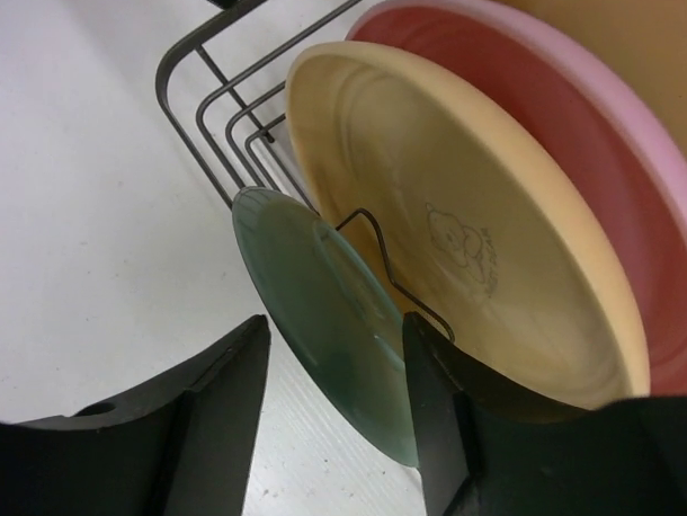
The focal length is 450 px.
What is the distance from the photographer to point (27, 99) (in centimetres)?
28.9

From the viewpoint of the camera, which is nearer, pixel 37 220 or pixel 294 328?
pixel 294 328

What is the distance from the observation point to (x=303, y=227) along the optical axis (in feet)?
0.540

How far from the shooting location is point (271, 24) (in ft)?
0.990

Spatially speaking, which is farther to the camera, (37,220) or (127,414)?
(37,220)

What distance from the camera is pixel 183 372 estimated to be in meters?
0.092

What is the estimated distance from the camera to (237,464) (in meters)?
0.101

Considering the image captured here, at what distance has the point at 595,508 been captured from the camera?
1.42 inches

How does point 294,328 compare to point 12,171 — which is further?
point 12,171

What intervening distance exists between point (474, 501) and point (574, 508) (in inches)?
0.98

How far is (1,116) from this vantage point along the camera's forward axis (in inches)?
11.34

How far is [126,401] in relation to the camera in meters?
0.077

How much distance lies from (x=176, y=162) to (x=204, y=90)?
0.173 feet

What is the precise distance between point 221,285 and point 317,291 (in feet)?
0.525

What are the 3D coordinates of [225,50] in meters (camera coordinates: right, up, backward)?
(-0.081, 0.142, -0.299)

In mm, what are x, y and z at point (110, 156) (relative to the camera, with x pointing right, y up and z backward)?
(-155, 68, -291)

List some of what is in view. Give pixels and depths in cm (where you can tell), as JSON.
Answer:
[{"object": "divider prong", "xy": [384, 251]}, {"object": "peach plate", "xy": [473, 251]}, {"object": "small teal plate", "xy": [327, 308], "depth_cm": 15.0}, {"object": "pink plate", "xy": [653, 218]}]

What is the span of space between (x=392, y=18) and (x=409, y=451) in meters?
0.148
